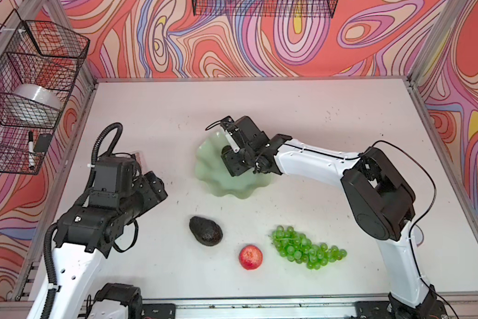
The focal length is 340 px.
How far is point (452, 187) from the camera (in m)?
0.98
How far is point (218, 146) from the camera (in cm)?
100.3
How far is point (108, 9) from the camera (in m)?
1.05
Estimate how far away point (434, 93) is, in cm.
117.4
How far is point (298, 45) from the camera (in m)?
1.19
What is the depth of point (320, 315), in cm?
77.1
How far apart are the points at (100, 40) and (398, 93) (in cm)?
106.1
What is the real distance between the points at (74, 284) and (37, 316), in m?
0.05
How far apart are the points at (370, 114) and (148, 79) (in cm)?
80.0
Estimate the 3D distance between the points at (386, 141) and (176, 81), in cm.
86.6
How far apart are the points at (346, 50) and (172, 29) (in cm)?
60.8
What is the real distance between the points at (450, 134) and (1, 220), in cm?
128.6
